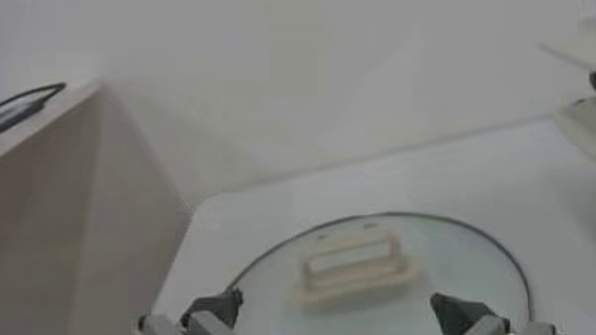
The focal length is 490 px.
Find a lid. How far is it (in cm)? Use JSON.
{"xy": [338, 289], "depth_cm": 40.0}
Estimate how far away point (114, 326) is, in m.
0.819
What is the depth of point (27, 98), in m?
0.559
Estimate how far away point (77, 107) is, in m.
0.649
